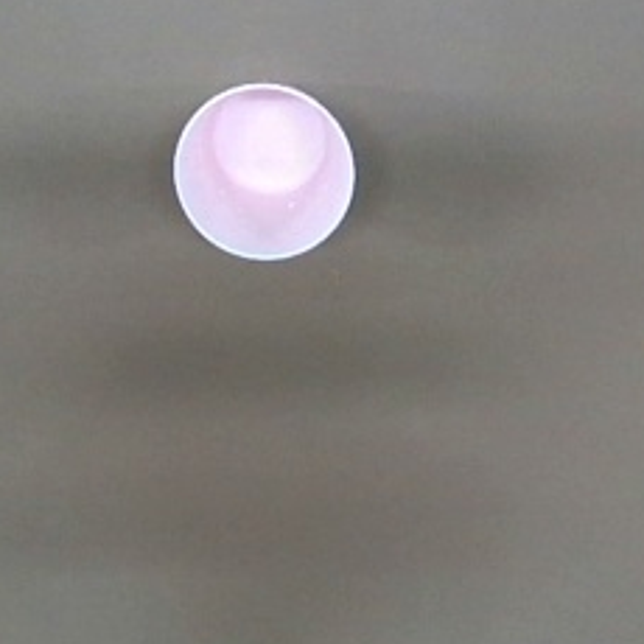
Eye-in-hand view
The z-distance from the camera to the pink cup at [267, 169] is 52.8 cm.
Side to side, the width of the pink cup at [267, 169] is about 8.1 cm.
